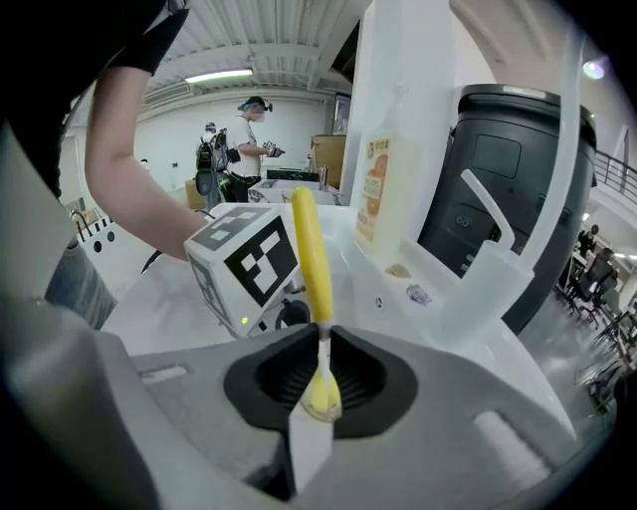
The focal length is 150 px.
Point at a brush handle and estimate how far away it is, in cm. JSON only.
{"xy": [315, 268], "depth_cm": 10.0}
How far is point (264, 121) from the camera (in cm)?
258.6
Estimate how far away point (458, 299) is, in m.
0.165
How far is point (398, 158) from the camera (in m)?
0.196
